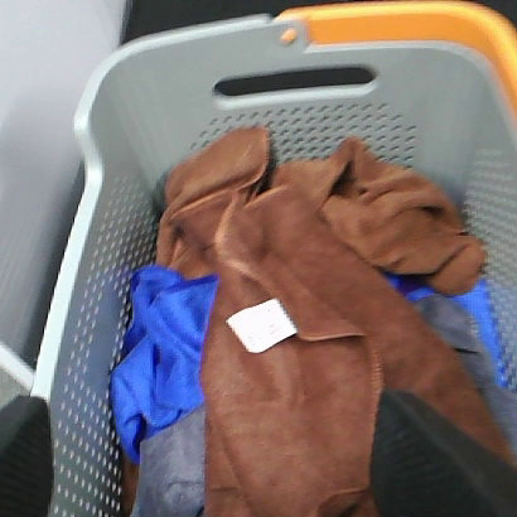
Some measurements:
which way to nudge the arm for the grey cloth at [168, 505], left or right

left

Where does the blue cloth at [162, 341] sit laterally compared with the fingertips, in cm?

left by 2.8 centimeters

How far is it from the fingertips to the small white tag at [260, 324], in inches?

about 9.9 inches

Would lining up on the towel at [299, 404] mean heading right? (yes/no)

yes

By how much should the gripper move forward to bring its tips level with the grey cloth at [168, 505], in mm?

about 193 millimeters

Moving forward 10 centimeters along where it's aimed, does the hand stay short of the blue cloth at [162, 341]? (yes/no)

yes

